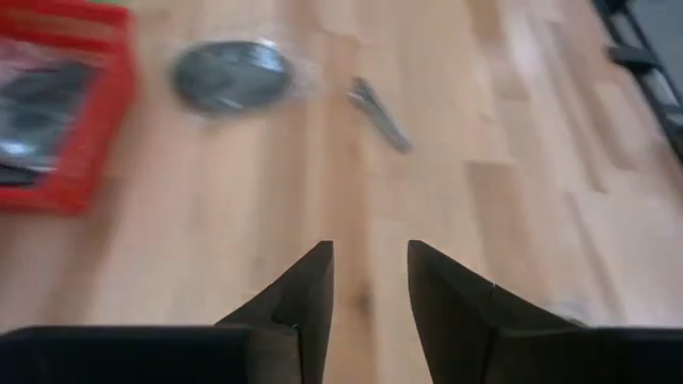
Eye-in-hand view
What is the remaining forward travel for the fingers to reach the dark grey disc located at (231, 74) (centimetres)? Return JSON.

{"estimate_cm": 21.6}

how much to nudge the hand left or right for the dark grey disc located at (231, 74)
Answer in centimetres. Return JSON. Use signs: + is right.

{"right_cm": -10.8}

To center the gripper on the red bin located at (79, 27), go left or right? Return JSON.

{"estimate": "left"}

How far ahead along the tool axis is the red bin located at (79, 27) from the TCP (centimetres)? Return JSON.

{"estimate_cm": 18.2}

